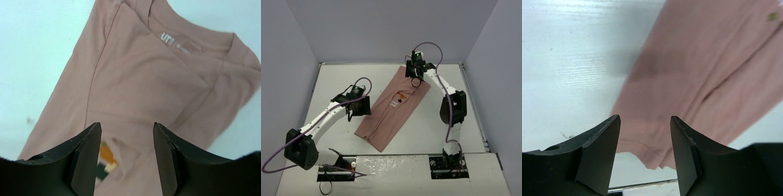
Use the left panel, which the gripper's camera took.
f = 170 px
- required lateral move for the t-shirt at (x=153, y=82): right
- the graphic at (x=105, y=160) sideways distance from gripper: 1.4 inches left
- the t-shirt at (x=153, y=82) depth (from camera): 10.9 inches
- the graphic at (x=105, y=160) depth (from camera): 11.6 inches
